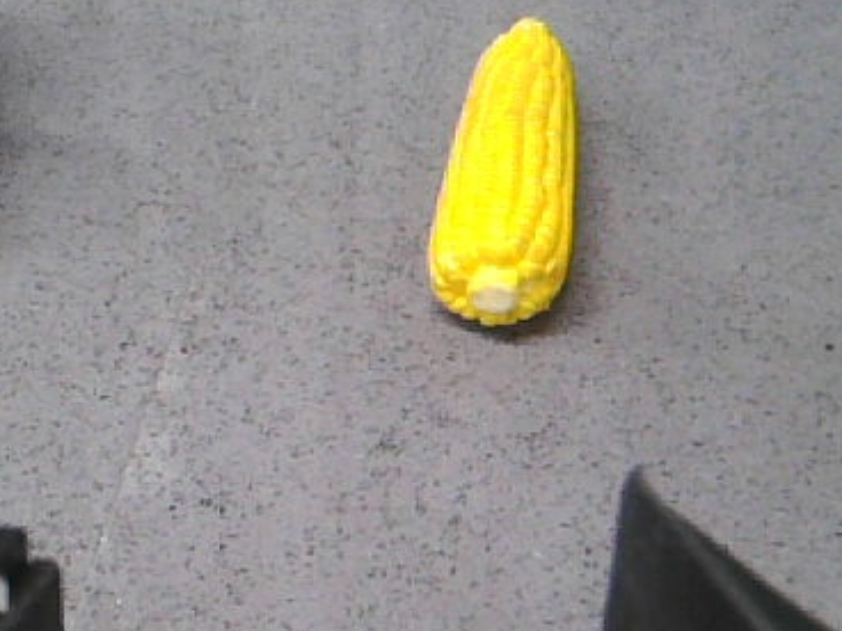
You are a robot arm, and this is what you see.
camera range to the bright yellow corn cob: 39.6 cm
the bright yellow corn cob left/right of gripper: Right
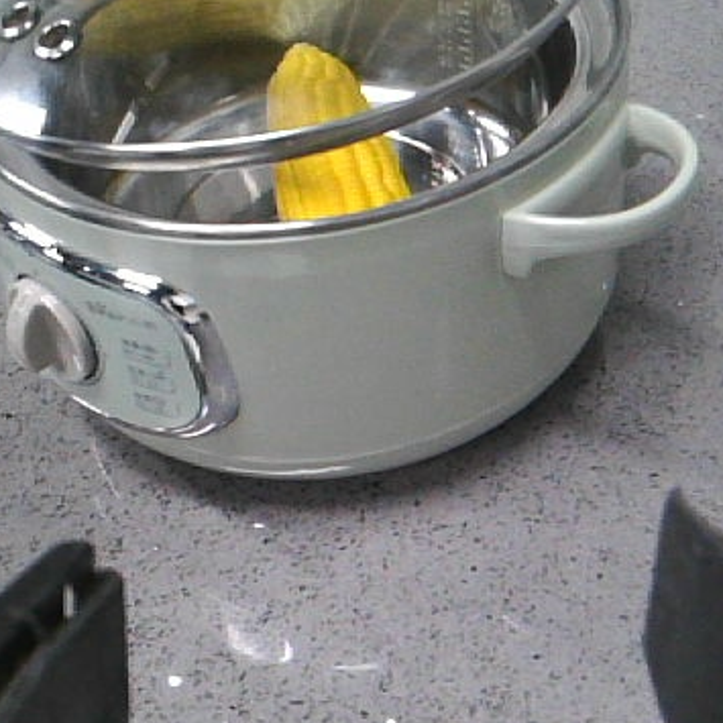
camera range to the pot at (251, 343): 30.8 cm
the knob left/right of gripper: Left
